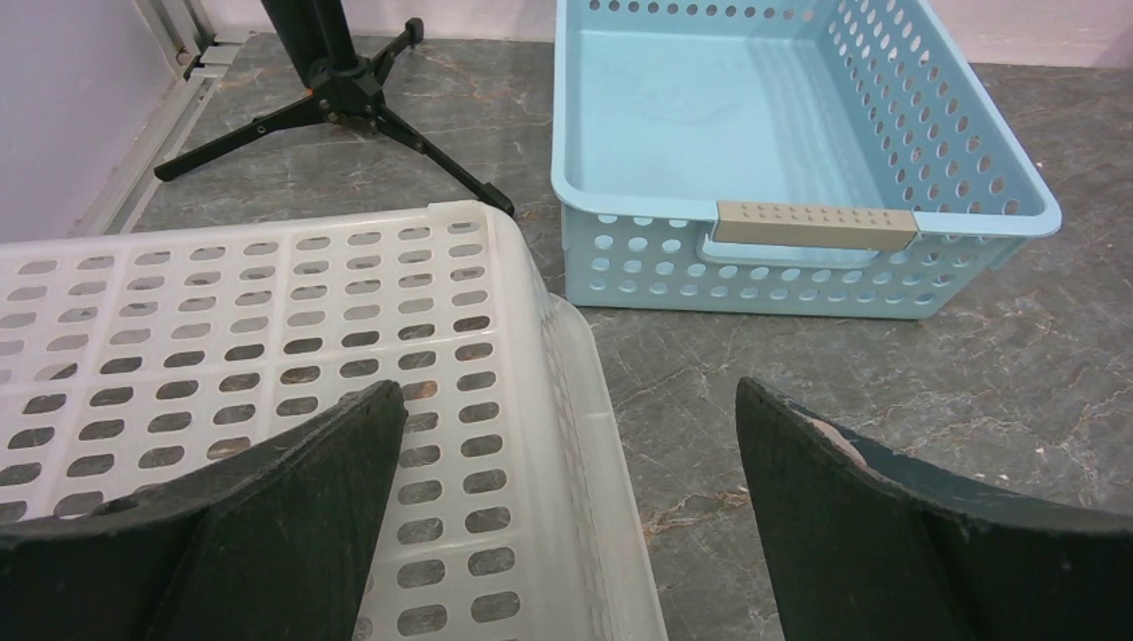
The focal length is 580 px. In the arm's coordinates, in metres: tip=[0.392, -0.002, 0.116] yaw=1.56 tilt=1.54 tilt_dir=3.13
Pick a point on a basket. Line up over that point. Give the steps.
Basket: pixel (796, 176)
Where the gripper would land: (567, 402)
Error right in the image ~ 0.145 m
Error up in the image ~ 0.214 m
Image right, in the arm's axes = (cos(yaw), sin(yaw)) = (cos(1.56), sin(1.56)) = (0.011, 1.000)
Image up, in the arm's axes = (-sin(yaw), cos(yaw)) = (-1.000, 0.011)
Move = error right * image right + error up * image up = 0.145 * (0.011, 1.000) + 0.214 * (-1.000, 0.011) = (-0.212, 0.147) m
Goal = tip + move = (0.392, -0.002) + (-0.212, 0.147) = (0.180, 0.145) m
Distance to move = sqrt((-0.212)**2 + 0.147**2) = 0.258 m
Lined up to begin with (within 0.02 m)? 0.258 >= 0.02, so no
